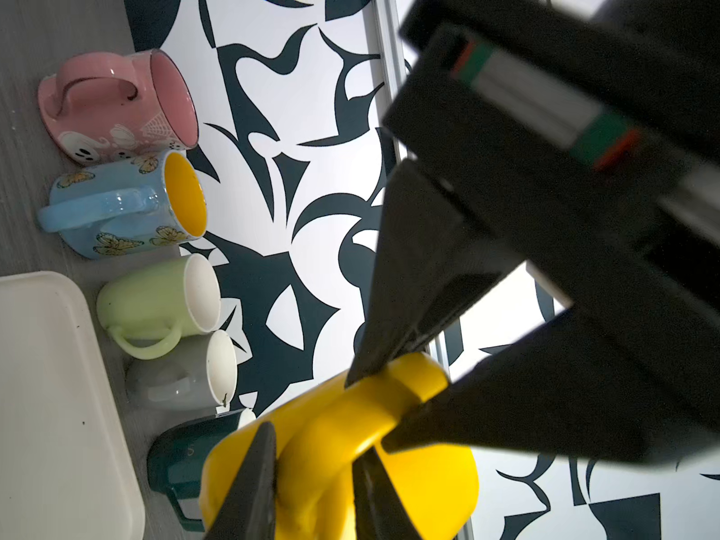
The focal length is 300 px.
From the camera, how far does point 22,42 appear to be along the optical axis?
0.252m

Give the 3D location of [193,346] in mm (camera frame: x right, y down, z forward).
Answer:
(-183, 79, 312)

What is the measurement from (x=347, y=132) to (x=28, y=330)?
0.476m

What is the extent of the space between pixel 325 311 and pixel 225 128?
34.7 centimetres

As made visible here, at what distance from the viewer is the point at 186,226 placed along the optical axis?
314mm

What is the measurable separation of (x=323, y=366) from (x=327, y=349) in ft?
0.104

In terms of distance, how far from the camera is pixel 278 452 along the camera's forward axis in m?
0.080

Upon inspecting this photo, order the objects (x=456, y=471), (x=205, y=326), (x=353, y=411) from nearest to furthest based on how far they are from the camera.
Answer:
(x=353, y=411) → (x=456, y=471) → (x=205, y=326)

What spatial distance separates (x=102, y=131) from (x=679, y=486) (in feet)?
3.534

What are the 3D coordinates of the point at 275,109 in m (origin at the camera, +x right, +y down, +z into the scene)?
(-0.148, -0.257, 0.507)

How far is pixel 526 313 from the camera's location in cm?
59.0

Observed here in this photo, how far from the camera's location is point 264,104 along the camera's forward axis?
0.504 meters

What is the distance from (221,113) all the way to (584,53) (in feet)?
1.868

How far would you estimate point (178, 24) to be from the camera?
0.472m

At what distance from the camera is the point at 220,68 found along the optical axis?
48.8cm

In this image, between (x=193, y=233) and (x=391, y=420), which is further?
(x=193, y=233)

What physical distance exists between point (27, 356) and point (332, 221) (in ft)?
1.371

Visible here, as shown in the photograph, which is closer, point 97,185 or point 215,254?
point 97,185

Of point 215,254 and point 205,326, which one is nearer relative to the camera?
point 205,326

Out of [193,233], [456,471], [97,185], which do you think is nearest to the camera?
[456,471]

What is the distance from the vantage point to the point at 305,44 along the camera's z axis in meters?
0.501

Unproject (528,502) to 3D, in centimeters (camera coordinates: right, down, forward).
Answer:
(32.9, 43.2, 63.7)

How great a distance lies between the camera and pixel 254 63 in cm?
49.5
